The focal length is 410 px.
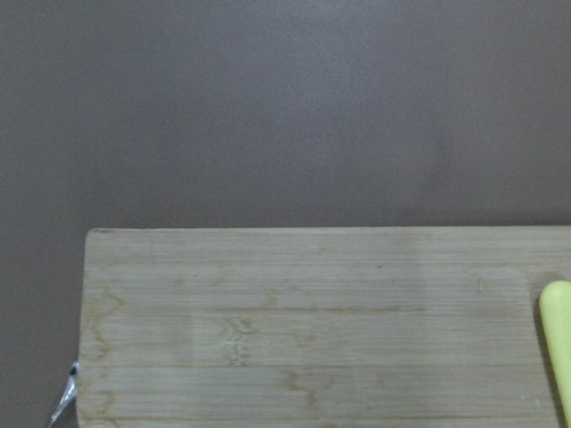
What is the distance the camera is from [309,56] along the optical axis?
0.755ft

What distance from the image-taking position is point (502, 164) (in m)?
0.221

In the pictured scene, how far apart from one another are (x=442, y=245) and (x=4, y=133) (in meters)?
0.236

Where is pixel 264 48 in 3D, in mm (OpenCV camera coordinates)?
(-12, -92, 231)

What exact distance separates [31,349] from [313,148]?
0.578 feet

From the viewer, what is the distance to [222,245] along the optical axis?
19.8cm

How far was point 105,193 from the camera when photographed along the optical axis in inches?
8.57

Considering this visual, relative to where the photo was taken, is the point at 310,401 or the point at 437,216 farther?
the point at 437,216

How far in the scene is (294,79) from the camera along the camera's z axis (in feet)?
0.748

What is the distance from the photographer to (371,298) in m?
0.194

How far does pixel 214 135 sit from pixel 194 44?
0.055 metres

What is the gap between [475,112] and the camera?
0.225 m

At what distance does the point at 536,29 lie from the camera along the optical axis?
0.765 feet

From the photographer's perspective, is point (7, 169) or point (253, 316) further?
point (7, 169)

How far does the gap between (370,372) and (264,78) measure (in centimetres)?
16.1

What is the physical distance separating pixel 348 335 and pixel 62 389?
143 millimetres

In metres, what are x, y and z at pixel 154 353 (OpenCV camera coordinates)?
(-0.061, 0.065, 0.190)

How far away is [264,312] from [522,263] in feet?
0.409

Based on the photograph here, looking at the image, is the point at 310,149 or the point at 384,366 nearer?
the point at 384,366

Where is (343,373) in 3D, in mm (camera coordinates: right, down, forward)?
(26, 74, 189)

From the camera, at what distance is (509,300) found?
19.4cm
